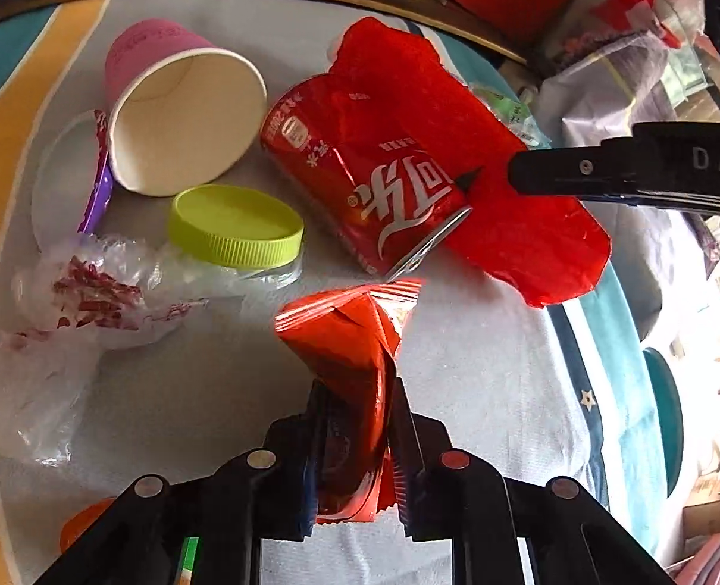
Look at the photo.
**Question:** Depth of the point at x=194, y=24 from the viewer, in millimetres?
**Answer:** It's about 214 millimetres away.

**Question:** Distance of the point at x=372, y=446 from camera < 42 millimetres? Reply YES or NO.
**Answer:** NO

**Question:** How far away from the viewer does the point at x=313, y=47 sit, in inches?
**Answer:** I'd say 9.8 inches.

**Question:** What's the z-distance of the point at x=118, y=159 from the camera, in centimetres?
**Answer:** 11.8 centimetres, roughly.

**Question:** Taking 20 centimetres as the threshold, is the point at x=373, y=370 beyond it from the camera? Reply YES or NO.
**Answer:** NO

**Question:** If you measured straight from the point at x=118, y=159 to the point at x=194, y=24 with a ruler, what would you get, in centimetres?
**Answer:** Estimated: 19.3 centimetres.

